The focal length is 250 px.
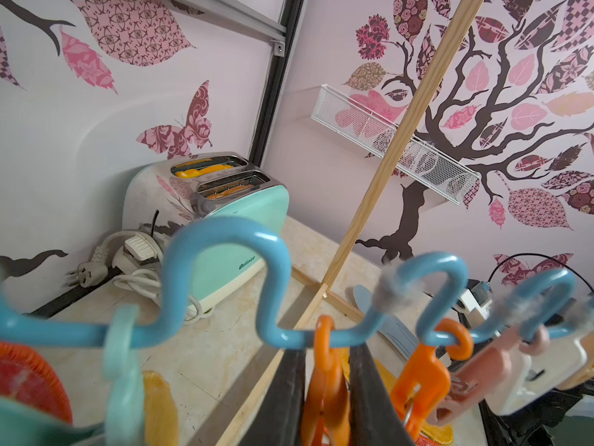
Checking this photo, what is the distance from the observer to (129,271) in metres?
0.449

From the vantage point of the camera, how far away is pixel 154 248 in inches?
15.30

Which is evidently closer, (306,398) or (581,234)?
(306,398)

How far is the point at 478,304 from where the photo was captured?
37.0 cm

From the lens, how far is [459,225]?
667mm

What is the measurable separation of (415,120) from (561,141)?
0.463m

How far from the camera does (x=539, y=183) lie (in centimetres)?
55.2

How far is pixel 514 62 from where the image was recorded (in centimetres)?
48.4

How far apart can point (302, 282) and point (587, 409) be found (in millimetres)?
517

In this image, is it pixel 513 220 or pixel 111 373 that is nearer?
pixel 111 373

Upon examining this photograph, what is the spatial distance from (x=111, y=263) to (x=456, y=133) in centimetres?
78.0

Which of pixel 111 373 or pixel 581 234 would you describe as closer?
pixel 111 373

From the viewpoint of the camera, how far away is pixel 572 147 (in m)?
0.500

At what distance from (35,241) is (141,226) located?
119 millimetres

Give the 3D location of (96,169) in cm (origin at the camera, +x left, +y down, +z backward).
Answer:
(29.8, -7.6, -40.6)

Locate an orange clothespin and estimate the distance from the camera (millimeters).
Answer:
(327, 389), 77 millimeters

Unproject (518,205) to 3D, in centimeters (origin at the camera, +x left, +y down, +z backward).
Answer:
(-57.8, -4.3, -58.8)

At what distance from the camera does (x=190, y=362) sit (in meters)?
0.397
